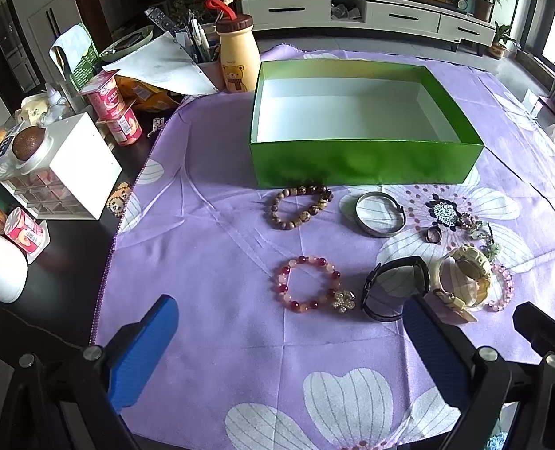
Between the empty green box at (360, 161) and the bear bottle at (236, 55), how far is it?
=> 29.0 centimeters.
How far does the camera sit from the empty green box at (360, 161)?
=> 28.1 centimeters.
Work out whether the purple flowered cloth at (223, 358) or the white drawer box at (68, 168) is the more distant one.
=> The white drawer box.
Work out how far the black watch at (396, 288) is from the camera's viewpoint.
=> 24.7 centimeters.
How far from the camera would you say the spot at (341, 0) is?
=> 138.5 centimeters.
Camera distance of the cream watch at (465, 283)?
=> 23.7 centimeters.
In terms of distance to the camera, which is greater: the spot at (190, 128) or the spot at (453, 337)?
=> The spot at (190, 128).
